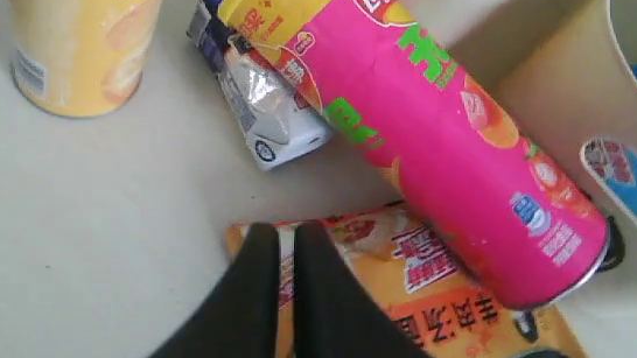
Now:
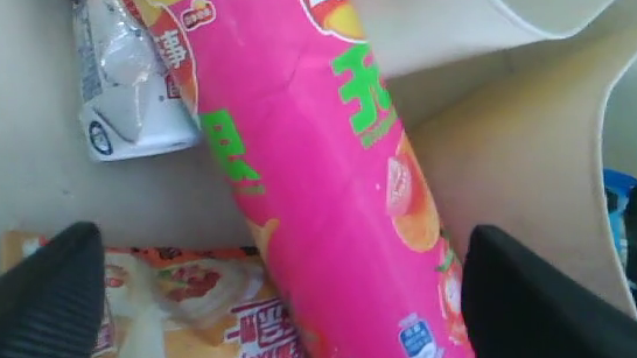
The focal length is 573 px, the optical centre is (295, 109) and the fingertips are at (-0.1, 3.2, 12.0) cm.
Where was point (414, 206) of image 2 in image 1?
[492, 120]
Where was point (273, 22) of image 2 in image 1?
[351, 31]
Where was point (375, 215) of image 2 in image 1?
[464, 131]
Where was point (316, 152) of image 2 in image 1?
[408, 102]
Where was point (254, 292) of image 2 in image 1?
[404, 225]
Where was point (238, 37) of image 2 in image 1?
[332, 48]
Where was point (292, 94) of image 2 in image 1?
[379, 71]
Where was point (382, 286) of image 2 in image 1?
[487, 179]
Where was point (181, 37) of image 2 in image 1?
[298, 61]
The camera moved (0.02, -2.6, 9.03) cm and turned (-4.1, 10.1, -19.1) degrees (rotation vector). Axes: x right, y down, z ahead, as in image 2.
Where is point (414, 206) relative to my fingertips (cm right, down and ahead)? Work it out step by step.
In image 1: (492, 120)
Lens distortion: small
Corrected for the turn = (492, 120) rotated by (4.1, -10.1, 19.1) degrees = (379, 125)
Disparity in y = 125 - 206 = -81 px
Pixels from centre = 125 - 109 = 16 px
Depth = (focal length * move down - pixels from centre * move ahead) / disparity = (573 * (-2.6) - 16 * 9.03) / (-81) = (-1489.8 - 144.48) / (-81) = -1634.28 / (-81) = 20.2 cm
Right of the camera = (x - centre x) * depth / focal length = (414 - 295) * 20.2 / 573 = 4.2 cm
Down from the camera = (y - centre y) * depth / focal length = (206 - 109) * 20.2 / 573 = 3.4 cm
From the fingertips = (right, down, depth) - fingertips = (4.2, 3.4, 20.2) - (-0.1, 3.2, 12.0) = (4.3, 0.2, 8.2) cm
Between the fingers? no
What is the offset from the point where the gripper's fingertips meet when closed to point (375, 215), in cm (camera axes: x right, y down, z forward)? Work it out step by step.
In image 1: (464, 131)
Lens distortion: small
Corrected for the turn = (464, 131) rotated by (4.1, -10.1, 19.1) degrees = (351, 126)
Disparity in y = 126 - 215 = -89 px
Pixels from centre = 126 - 109 = 17 px
Depth = (focal length * move down - pixels from centre * move ahead) / disparity = (573 * (-2.6) - 17 * 9.03) / (-89) = (-1489.8 - 153.51) / (-89) = -1643.31 / (-89) = 18.5 cm
Right of the camera = (x - centre x) * depth / focal length = (375 - 295) * 18.5 / 573 = 2.6 cm
Down from the camera = (y - centre y) * depth / focal length = (215 - 109) * 18.5 / 573 = 3.4 cm
From the fingertips = (right, down, depth) - fingertips = (2.6, 3.4, 18.5) - (-0.1, 3.2, 12.0) = (2.7, 0.2, 6.5) cm
Between the fingers? no
